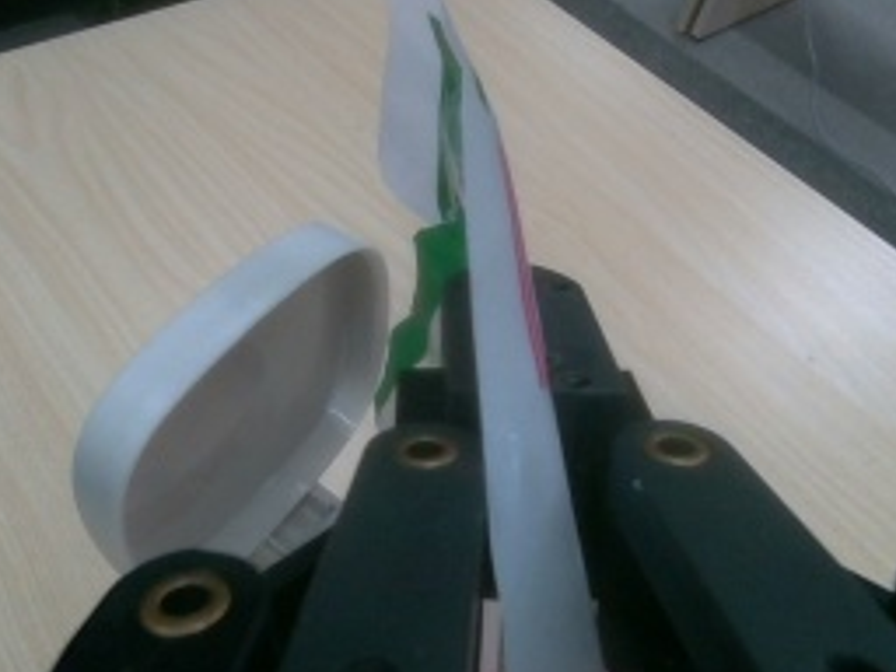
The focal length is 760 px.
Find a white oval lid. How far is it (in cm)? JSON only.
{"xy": [232, 407], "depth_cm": 14.3}
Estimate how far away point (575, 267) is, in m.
0.383
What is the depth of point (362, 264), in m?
0.146
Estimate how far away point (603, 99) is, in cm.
47.1
